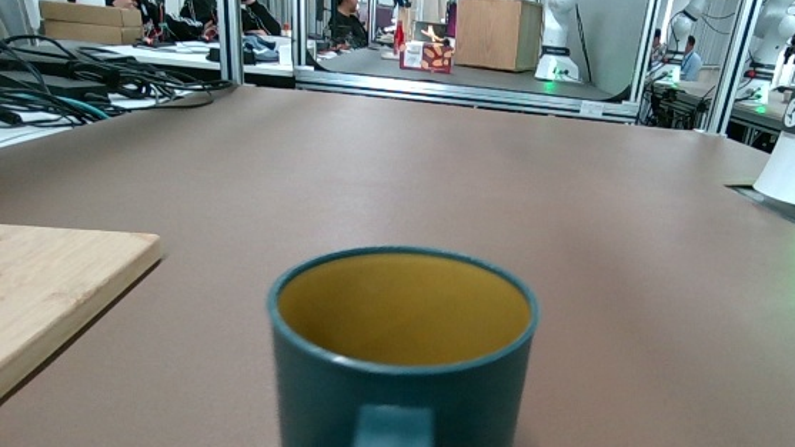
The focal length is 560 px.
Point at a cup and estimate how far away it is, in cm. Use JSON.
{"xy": [401, 343], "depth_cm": 20.2}
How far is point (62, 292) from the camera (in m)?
0.30
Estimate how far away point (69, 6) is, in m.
1.98
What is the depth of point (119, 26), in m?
2.04
